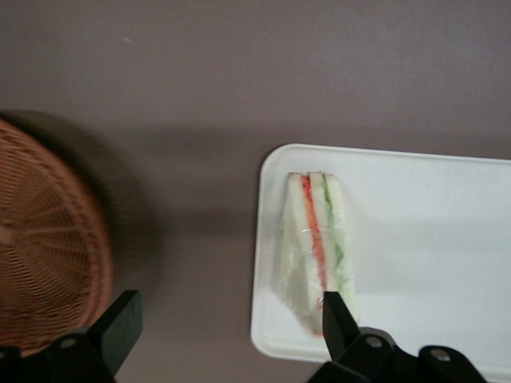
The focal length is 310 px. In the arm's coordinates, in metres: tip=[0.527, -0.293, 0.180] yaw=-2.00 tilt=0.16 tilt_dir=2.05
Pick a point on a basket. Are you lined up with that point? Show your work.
Basket: at (44, 239)
Spot straight below the gripper: (261, 198)
Error right in the image ≈ -0.249 m
Error up in the image ≈ -0.050 m
Image right, in the arm's axes = (cos(yaw), sin(yaw)) = (cos(-2.00), sin(-2.00)) = (-0.416, -0.909)
Image up, in the arm's axes = (-sin(yaw), cos(yaw)) = (0.909, -0.416)
Move = error right × image right + error up × image up = -0.249 × (-0.416, -0.909) + (-0.050) × (0.909, -0.416) = (0.058, 0.247) m
Goal = tip + move = (0.527, -0.293) + (0.058, 0.247) = (0.585, -0.046) m
Length of the move = √(0.058² + 0.247²) = 0.254 m
Lined up (within 0.02 m)? 0.254 ≥ 0.02, so no
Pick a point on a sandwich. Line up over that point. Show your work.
Sandwich: at (315, 247)
Spot straight below the gripper: (261, 198)
Error right in the image ≈ 0.055 m
Error up in the image ≈ -0.033 m
Image right, in the arm's axes = (cos(yaw), sin(yaw)) = (cos(-2.00), sin(-2.00)) = (-0.416, -0.909)
Image up, in the arm's axes = (-sin(yaw), cos(yaw)) = (0.909, -0.416)
Move = error right × image right + error up × image up = 0.055 × (-0.416, -0.909) + (-0.033) × (0.909, -0.416) = (-0.053, -0.036) m
Goal = tip + move = (0.527, -0.293) + (-0.053, -0.036) = (0.474, -0.329) m
Length of the move = √((-0.053)² + (-0.036)²) = 0.064 m
Already lined up (within 0.02 m)? 0.064 ≥ 0.02, so no
